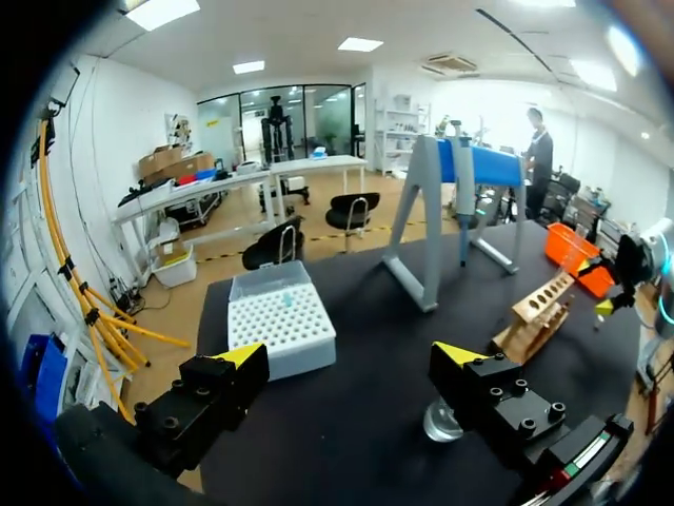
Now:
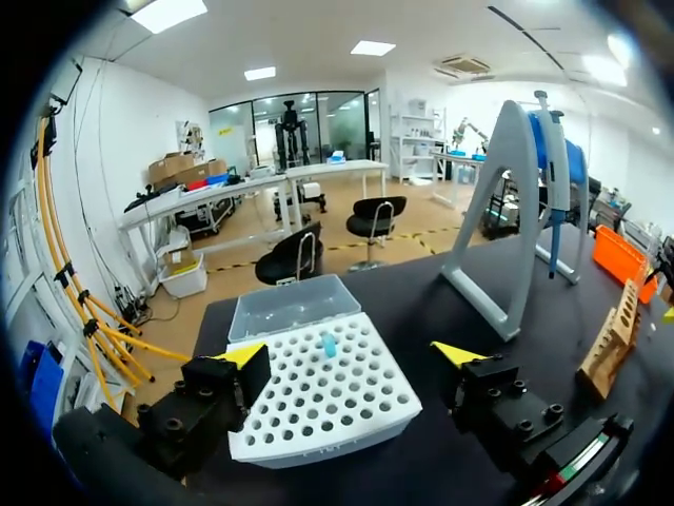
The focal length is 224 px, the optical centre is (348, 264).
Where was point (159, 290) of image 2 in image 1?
[151, 280]
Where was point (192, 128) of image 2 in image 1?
[180, 121]
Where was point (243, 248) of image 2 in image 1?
[230, 239]
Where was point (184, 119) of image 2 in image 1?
[173, 112]
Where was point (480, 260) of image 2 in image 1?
[417, 252]
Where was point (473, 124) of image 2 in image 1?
[454, 122]
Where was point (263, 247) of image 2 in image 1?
[249, 238]
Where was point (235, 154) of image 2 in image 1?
[222, 146]
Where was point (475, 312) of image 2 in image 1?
[403, 290]
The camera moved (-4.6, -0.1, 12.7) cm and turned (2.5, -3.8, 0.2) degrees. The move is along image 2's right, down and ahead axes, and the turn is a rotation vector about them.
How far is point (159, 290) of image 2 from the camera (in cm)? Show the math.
Match in image 1: (151, 280)
Lens distortion: too large to triangulate
Depth by eye ≈ 156.6 cm
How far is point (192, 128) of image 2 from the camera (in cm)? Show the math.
Match in image 1: (180, 121)
Lens distortion: too large to triangulate
Depth by eye ≈ 285.6 cm
